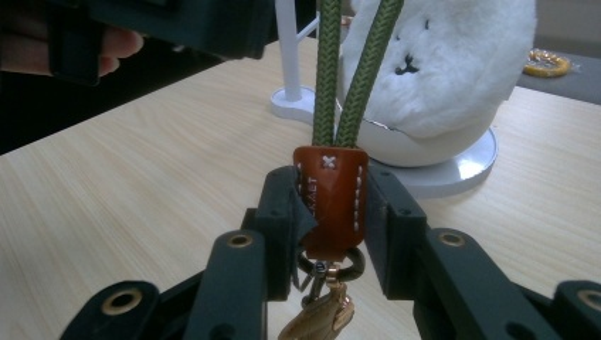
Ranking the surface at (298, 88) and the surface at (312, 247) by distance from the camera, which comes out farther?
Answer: surface at (298, 88)
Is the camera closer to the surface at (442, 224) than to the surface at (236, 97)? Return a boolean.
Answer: True
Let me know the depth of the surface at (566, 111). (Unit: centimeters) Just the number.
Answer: 35.8
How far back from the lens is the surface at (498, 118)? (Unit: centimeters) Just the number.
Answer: 35.4
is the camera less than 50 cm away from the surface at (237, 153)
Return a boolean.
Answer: True
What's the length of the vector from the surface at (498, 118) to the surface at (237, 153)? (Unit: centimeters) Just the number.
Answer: 29.9
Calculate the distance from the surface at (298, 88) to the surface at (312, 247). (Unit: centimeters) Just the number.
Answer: 31.2
